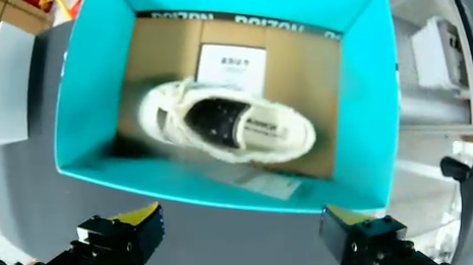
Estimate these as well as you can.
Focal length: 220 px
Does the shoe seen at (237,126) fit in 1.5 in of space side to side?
Nope
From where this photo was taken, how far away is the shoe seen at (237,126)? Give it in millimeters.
Around 282 mm
